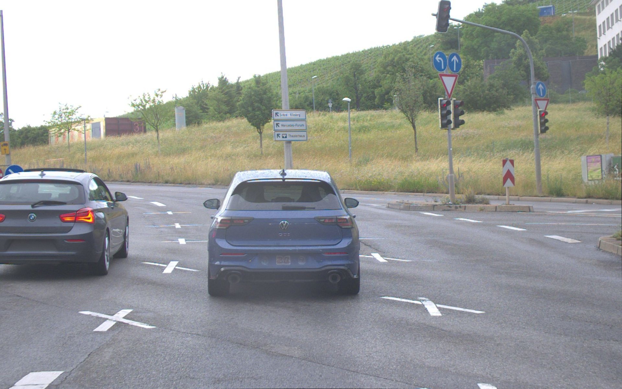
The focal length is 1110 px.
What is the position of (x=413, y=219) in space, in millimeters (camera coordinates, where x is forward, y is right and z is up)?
(26982, 2537, -691)

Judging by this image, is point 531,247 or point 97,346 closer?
point 97,346

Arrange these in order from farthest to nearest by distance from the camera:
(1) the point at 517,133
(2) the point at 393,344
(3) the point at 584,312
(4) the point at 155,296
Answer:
(1) the point at 517,133, (4) the point at 155,296, (3) the point at 584,312, (2) the point at 393,344

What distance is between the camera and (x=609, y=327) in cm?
1060

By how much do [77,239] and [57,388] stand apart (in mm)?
6248

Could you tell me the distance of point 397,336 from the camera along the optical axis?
399 inches

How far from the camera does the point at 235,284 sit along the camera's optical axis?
1183cm

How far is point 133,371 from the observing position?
8562 millimetres

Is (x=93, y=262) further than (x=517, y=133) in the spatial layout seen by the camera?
No

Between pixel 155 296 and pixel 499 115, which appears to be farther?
pixel 499 115

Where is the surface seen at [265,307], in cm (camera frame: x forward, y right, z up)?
(1189, -47, -124)

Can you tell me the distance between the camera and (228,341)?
9916 mm

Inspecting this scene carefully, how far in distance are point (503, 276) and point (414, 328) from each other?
4.33 metres

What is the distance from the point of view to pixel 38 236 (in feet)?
46.1

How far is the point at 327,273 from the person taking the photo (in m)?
11.7

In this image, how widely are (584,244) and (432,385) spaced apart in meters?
11.7

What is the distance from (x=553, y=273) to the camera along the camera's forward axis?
15188mm

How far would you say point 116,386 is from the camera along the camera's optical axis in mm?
8004

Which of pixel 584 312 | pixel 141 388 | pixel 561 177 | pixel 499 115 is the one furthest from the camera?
pixel 499 115

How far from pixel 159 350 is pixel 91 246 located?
475 cm

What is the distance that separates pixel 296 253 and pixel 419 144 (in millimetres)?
55760

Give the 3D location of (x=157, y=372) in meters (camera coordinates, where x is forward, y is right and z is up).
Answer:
(8.44, -1.15, -1.37)

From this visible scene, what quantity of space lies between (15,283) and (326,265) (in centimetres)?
482
